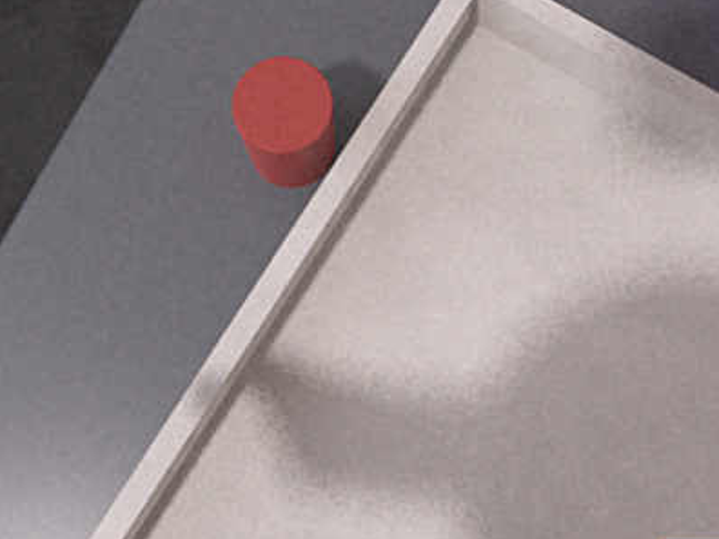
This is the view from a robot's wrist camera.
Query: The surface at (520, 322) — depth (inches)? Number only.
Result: 6.9
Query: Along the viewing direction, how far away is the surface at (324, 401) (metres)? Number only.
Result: 0.171
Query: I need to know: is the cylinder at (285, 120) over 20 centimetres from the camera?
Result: no
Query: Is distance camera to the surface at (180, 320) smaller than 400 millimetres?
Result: yes
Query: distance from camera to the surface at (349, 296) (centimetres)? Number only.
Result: 17.5
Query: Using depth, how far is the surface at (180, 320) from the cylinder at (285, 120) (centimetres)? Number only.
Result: 5.7
